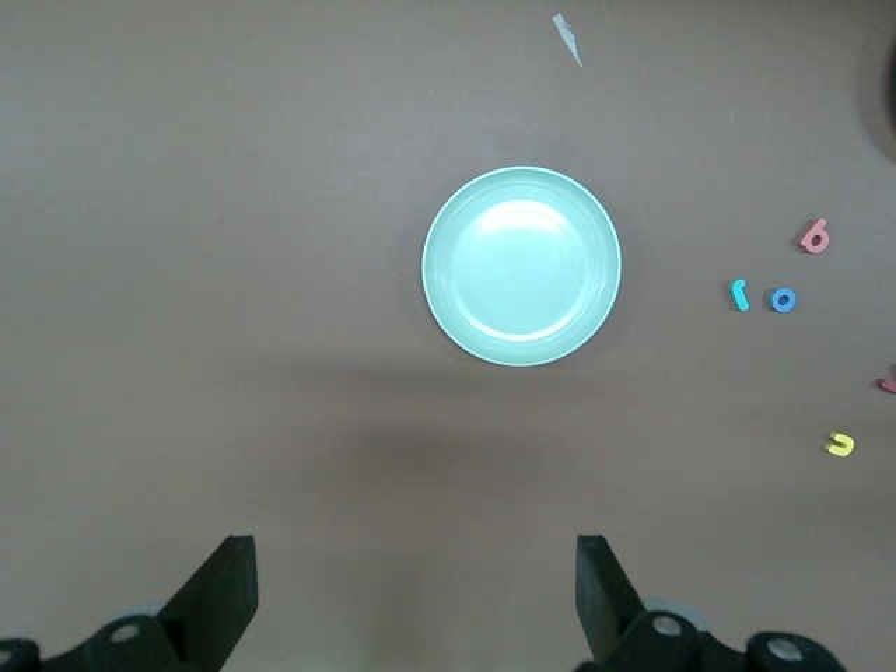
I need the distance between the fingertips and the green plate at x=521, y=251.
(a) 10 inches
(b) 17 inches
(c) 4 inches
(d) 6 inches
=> (b) 17 inches
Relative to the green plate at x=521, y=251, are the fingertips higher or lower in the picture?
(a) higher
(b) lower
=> (b) lower
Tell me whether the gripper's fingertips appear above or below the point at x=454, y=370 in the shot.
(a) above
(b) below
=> (b) below
